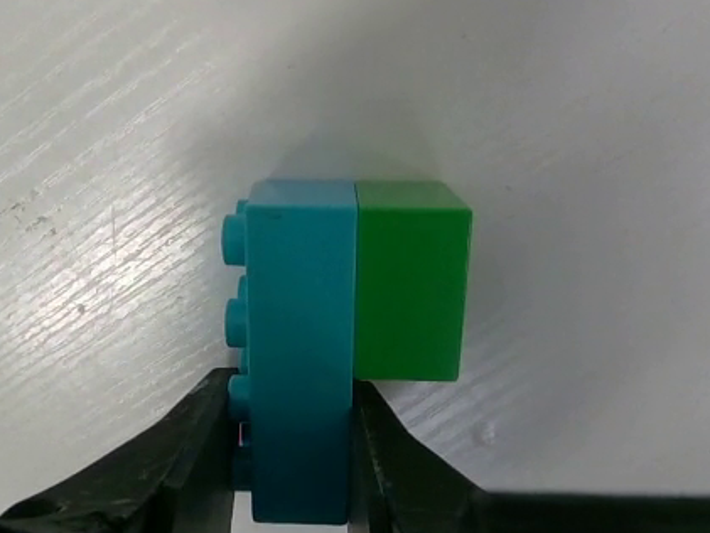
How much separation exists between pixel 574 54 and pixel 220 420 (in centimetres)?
9.9

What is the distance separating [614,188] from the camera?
0.144 metres

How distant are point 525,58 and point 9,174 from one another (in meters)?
0.108

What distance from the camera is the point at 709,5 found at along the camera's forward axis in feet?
0.447

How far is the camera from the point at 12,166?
136mm

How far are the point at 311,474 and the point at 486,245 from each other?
62 millimetres

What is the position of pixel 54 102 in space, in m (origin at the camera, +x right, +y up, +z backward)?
(-0.061, 0.033, -0.133)

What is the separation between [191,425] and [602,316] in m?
0.096

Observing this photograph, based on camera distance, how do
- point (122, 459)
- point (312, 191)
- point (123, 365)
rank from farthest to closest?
1. point (123, 365)
2. point (312, 191)
3. point (122, 459)

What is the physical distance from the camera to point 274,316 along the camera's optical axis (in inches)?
4.55

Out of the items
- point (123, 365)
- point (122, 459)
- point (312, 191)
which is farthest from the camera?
point (123, 365)

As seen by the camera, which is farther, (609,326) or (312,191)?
(609,326)

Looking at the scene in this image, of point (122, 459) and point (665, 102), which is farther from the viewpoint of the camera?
point (665, 102)

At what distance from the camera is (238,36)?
13.2cm

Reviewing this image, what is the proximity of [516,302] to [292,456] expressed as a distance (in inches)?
2.43

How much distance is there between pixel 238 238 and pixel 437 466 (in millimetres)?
53

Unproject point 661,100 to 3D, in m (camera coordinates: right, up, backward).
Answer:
(0.062, 0.034, -0.140)

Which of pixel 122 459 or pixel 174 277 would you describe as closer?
pixel 122 459

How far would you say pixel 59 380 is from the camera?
0.149 metres

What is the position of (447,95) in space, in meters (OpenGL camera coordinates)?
(0.018, 0.034, -0.138)

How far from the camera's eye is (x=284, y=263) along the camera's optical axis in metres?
0.113

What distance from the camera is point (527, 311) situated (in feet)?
0.494

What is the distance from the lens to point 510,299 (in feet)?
0.491
